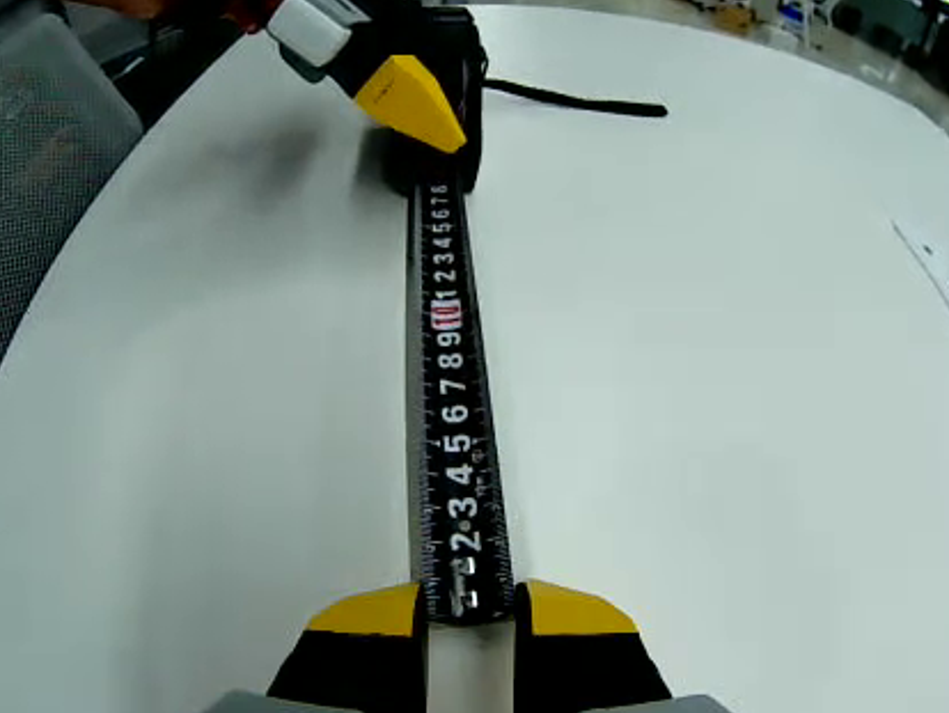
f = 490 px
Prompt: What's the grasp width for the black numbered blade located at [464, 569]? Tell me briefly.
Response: Just about 25 mm.

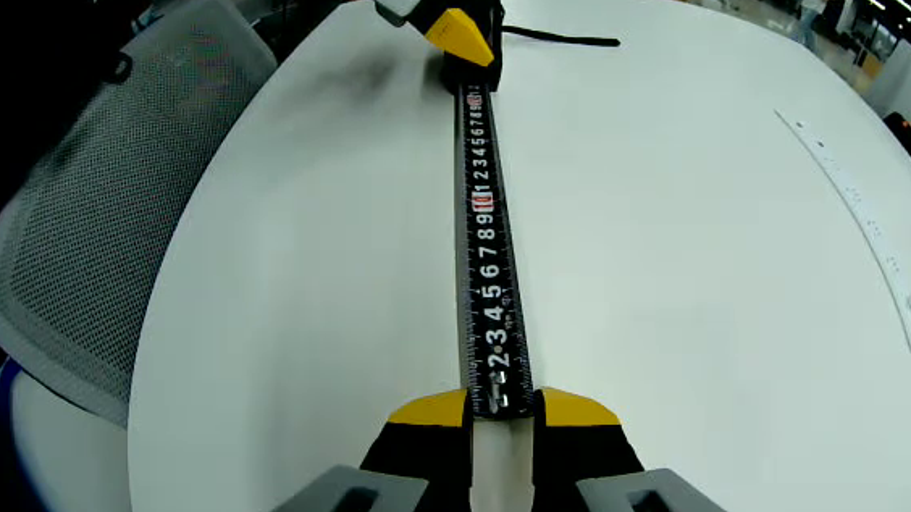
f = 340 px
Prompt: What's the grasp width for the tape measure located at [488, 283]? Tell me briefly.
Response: Just about 25 mm.

